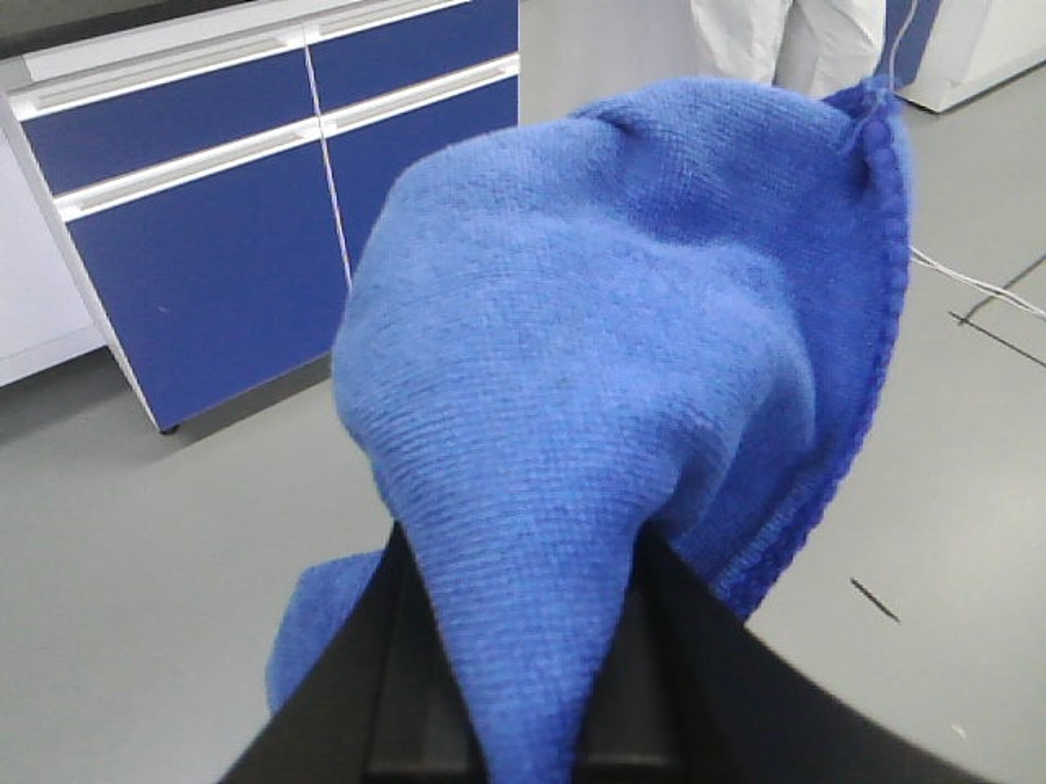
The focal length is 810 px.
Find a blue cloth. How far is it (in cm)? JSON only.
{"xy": [623, 311], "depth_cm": 10.8}
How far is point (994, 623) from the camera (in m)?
1.218
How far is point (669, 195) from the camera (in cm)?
12.0
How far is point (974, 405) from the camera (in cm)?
155.7
